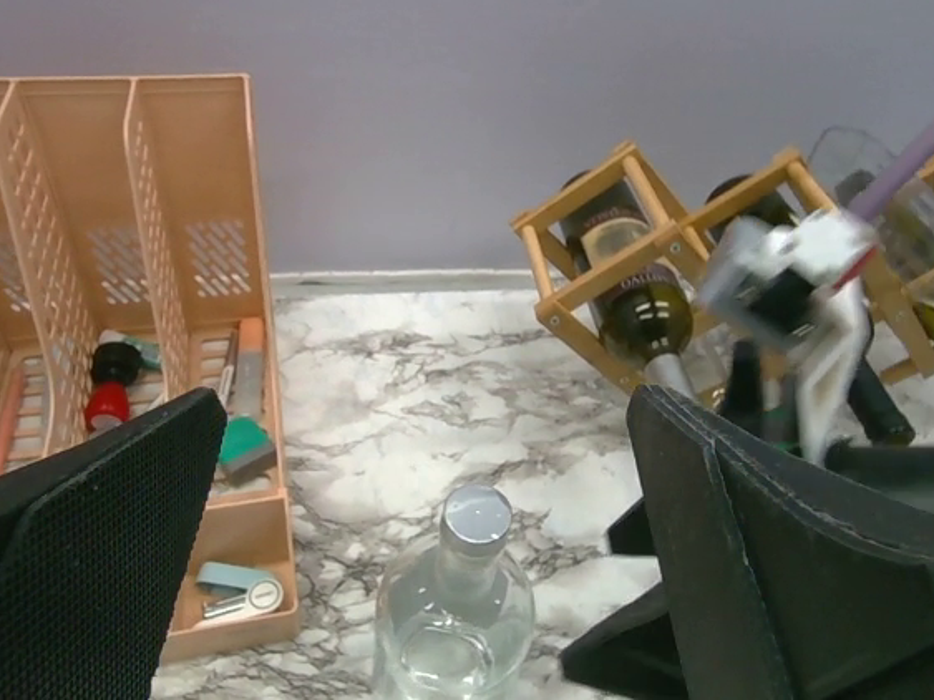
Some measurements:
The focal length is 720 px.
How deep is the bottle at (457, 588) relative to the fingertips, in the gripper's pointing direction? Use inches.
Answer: 1.7 in
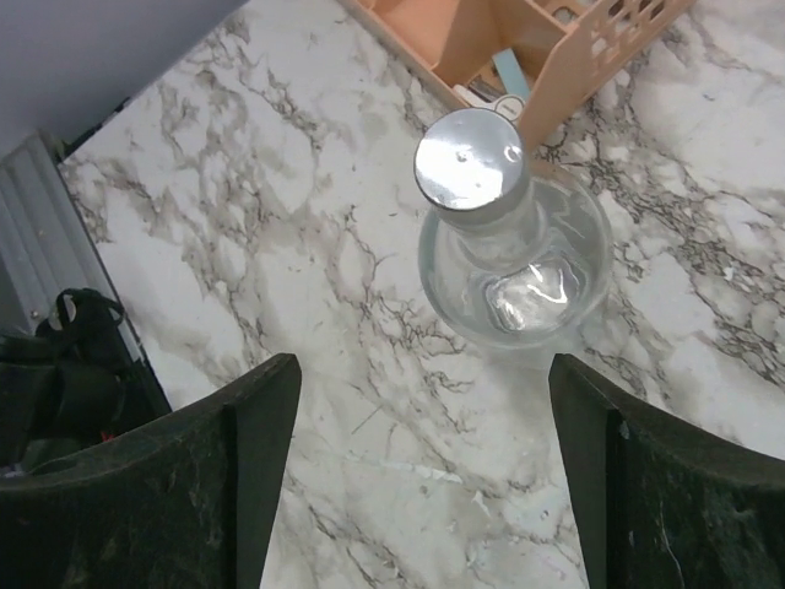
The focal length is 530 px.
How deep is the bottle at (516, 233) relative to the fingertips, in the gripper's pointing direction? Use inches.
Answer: 2.0 in
